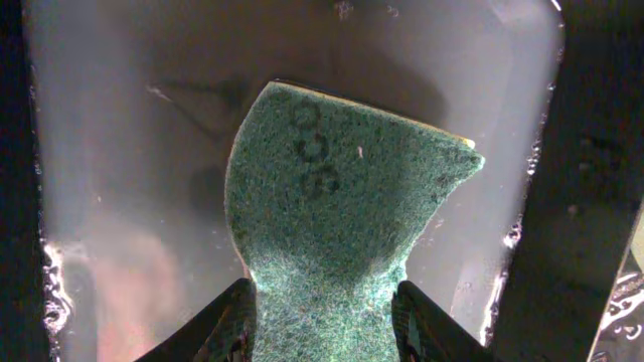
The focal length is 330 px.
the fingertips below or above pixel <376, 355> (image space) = above
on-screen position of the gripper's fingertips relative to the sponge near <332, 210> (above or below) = below
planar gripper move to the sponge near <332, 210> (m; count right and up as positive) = 0.00, 0.02
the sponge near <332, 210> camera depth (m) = 0.10
